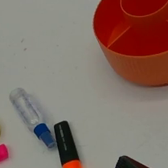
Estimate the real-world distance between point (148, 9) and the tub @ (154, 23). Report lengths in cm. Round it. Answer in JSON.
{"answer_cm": 4}
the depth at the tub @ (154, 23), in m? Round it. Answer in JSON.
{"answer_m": 0.43}
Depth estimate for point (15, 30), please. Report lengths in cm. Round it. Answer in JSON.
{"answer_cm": 67}
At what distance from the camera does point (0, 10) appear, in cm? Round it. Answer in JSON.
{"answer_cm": 73}
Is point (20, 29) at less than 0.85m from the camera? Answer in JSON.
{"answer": true}
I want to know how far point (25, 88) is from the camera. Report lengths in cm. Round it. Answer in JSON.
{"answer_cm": 57}
